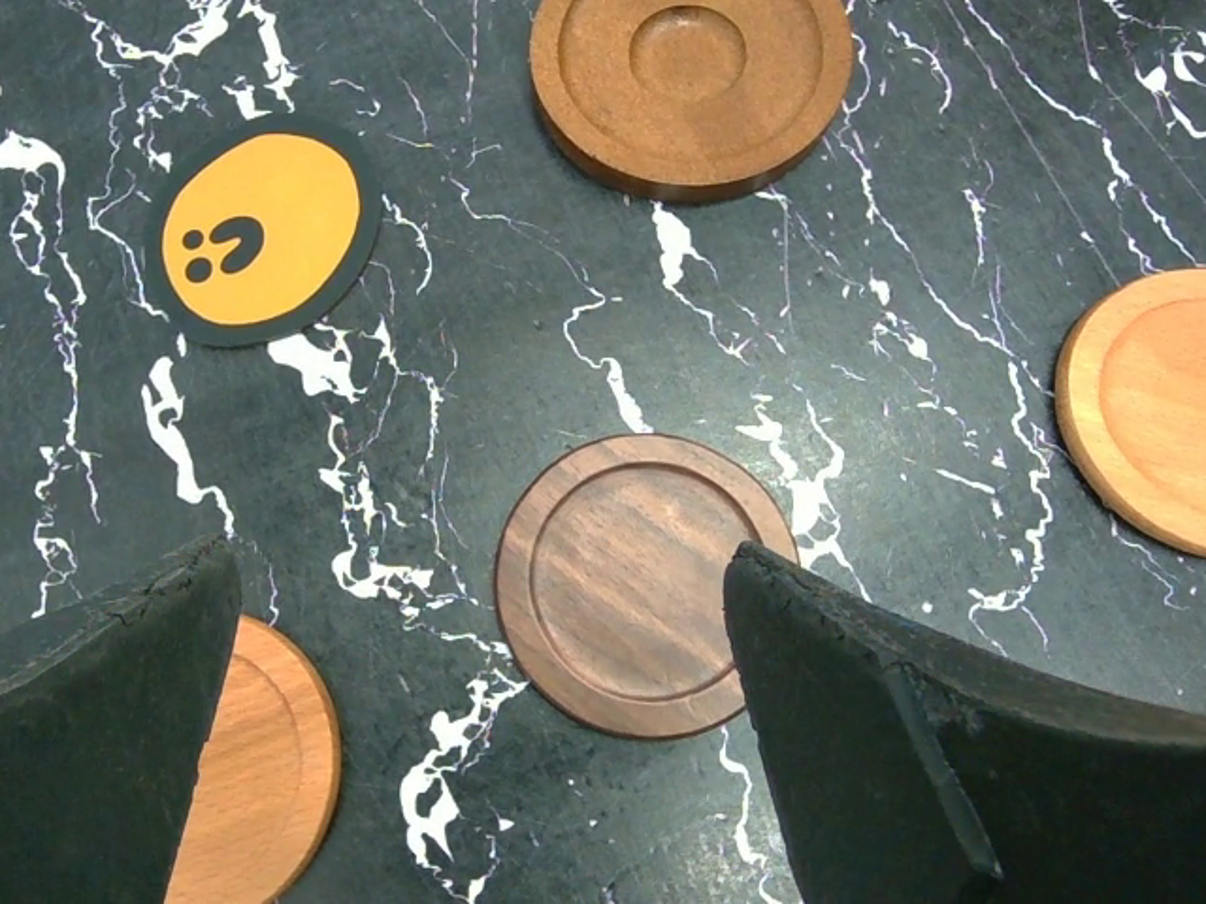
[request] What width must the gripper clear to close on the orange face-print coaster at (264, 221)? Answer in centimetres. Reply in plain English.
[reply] To grasp the orange face-print coaster at (264, 221), the gripper must open about 8.6 centimetres.
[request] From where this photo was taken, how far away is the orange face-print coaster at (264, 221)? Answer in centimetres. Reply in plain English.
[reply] Relative to the camera, the orange face-print coaster at (264, 221) sits at a depth of 28.3 centimetres.
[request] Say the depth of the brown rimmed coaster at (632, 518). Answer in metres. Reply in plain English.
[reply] The distance from the camera to the brown rimmed coaster at (632, 518) is 0.244 metres.
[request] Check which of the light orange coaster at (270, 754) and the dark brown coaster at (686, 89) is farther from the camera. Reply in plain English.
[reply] Of the pair the light orange coaster at (270, 754) and the dark brown coaster at (686, 89), the one farther out is the dark brown coaster.
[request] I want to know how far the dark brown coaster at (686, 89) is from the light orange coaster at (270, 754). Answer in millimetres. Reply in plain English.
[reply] Straight-line distance, the dark brown coaster at (686, 89) to the light orange coaster at (270, 754): 255 millimetres.
